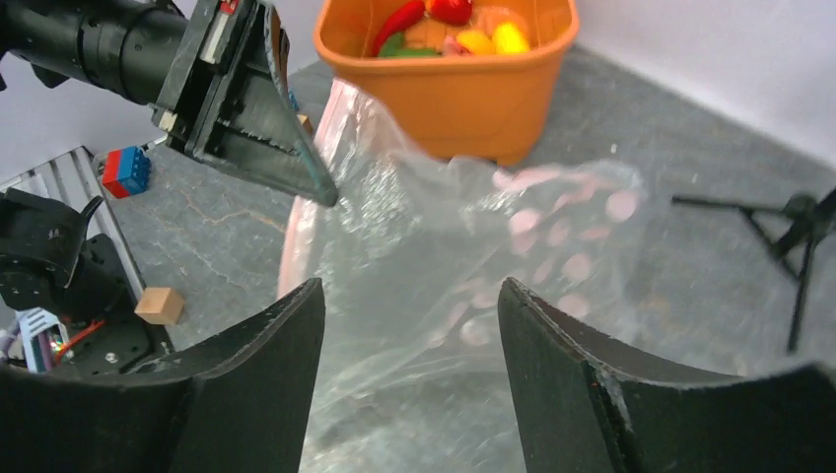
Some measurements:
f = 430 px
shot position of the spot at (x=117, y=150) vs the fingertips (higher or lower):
higher
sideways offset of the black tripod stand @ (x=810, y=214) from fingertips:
36.5 centimeters to the right
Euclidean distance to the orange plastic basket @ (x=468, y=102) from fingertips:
35.4 centimeters
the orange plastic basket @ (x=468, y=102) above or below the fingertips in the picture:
above
